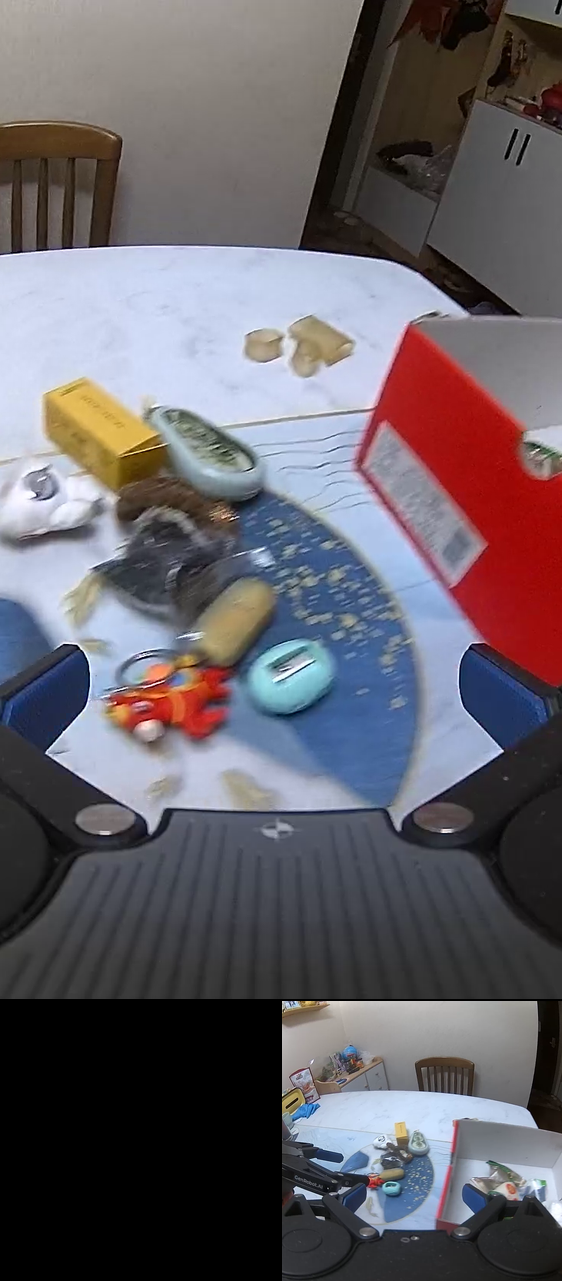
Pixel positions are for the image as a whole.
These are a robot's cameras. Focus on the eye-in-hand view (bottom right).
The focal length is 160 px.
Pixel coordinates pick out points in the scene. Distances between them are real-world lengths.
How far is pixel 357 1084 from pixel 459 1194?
1020 millimetres

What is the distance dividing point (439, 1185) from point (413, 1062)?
1.19 m

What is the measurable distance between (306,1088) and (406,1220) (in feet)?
3.09

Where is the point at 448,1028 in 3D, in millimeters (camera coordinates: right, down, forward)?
(210, -850, 985)

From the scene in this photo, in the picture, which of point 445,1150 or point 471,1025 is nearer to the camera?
point 445,1150

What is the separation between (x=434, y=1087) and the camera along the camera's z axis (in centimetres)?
128.6

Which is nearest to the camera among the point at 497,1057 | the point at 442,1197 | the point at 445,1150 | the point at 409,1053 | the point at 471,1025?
the point at 442,1197

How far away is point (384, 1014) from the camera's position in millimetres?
991

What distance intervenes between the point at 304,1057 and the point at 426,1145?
3.716 feet

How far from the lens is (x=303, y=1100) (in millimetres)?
753

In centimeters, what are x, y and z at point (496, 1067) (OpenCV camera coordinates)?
(59.2, -58.3, 108.6)

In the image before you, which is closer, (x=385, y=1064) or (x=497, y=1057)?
(x=497, y=1057)

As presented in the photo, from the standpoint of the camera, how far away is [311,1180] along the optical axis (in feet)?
0.47

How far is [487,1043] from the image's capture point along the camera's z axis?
3.205 ft

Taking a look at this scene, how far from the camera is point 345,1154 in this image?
1.435ft

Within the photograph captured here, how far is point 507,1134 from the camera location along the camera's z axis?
1.011 ft

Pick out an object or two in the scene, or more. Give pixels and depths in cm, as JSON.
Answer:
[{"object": "red box", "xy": [512, 1146], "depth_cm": 32.2}]

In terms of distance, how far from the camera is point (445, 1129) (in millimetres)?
482
